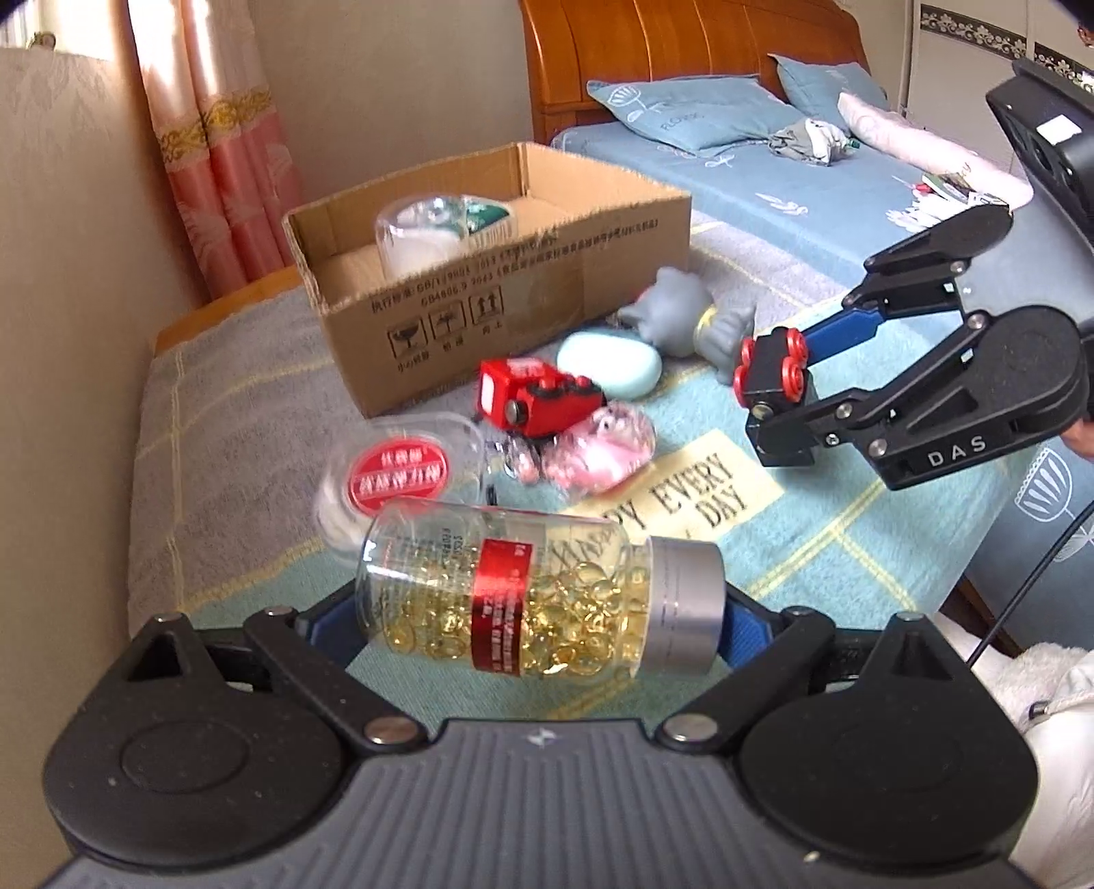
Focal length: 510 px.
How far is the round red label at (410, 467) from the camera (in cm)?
21.3
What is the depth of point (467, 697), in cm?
17.7
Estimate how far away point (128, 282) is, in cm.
37.2
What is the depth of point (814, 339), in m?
0.205
